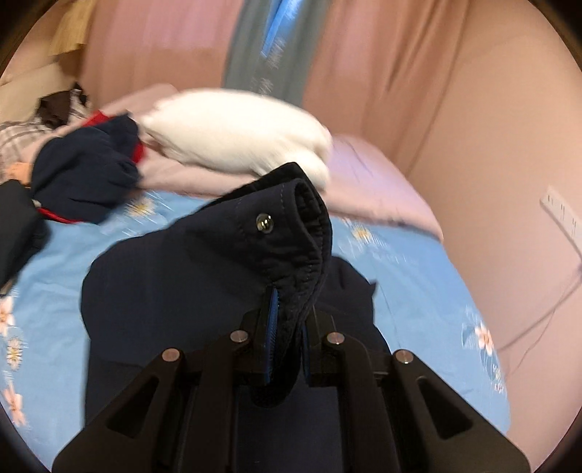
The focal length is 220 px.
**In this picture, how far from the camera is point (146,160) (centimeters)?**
52.7

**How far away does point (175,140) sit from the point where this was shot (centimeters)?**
50.7

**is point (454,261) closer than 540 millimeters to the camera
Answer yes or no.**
No

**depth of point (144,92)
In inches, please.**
32.6

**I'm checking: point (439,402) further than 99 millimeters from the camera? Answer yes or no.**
No

